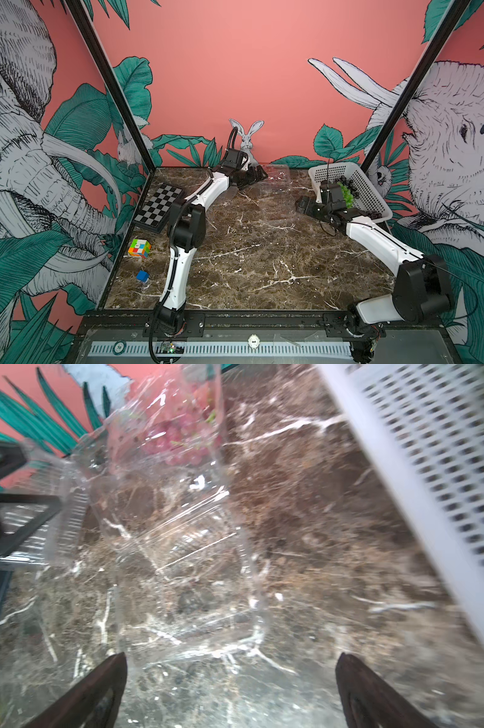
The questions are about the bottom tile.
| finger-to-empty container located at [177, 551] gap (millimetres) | 218 |
